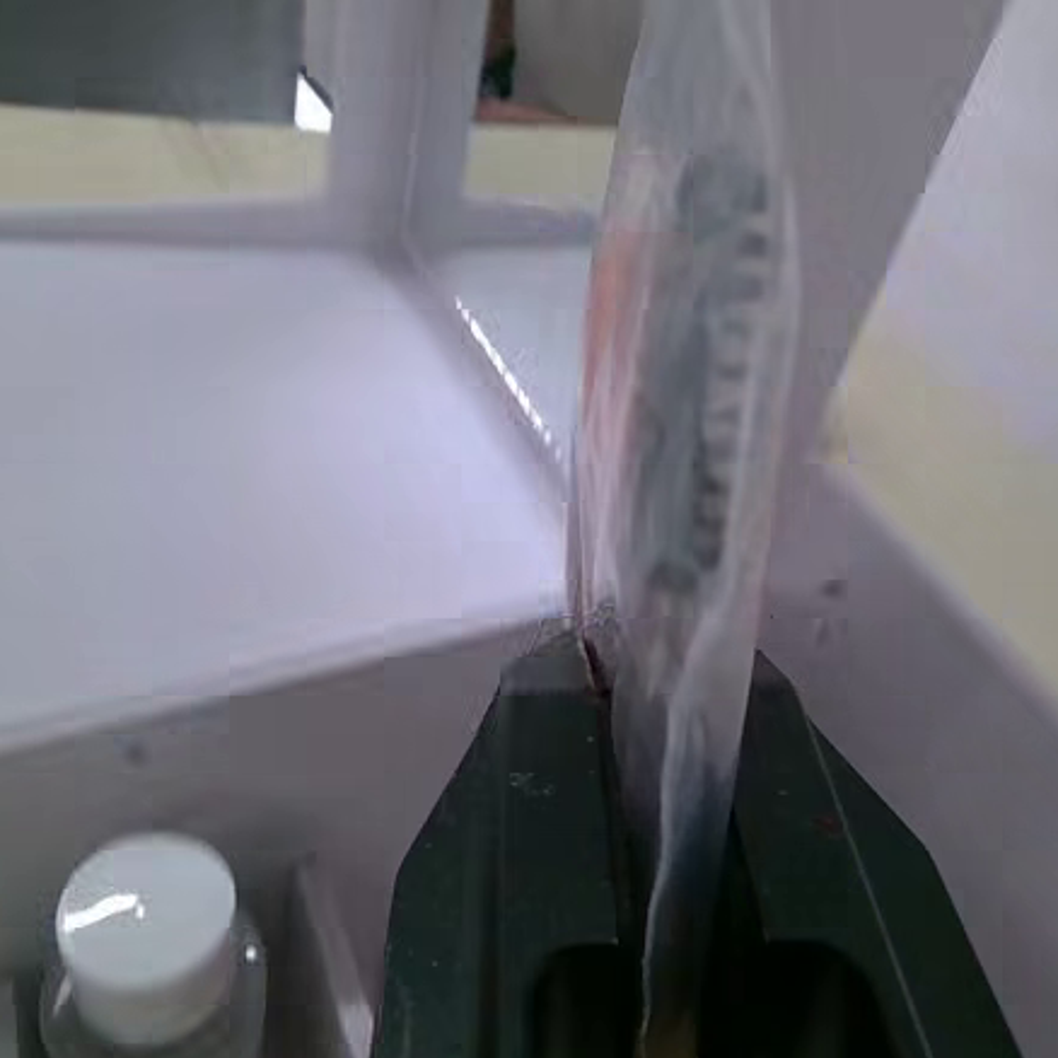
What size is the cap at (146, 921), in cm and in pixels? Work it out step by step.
Actual size ≈ 2.9 cm
Edges: (146, 834), (146, 1044)
Apparent size = 1044 - 834 = 210 px
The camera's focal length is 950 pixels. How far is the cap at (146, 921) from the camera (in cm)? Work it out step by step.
Distance from the camera = focal length × actual size / apparent size = 950 × 2.9 / 210 = 13.1 cm
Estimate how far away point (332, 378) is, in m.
0.213
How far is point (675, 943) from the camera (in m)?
0.064
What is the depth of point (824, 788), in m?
0.065
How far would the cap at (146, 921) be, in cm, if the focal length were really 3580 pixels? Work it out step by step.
Distance from the camera = focal length × actual size / apparent size = 3580 × 2.9 / 210 = 49.4 cm
